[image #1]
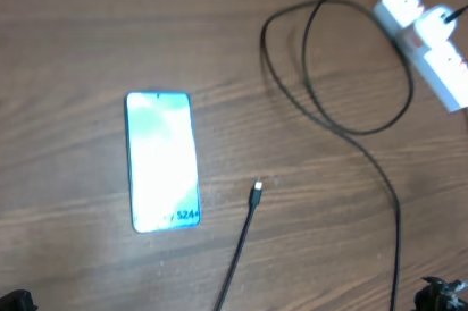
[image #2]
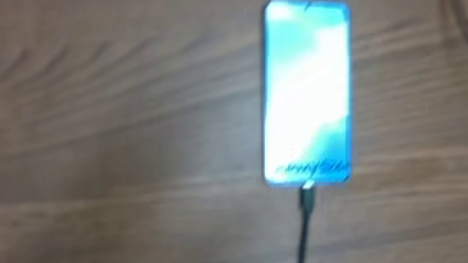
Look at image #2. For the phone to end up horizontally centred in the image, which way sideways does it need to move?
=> Left
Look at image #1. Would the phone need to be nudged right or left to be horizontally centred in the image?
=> Right
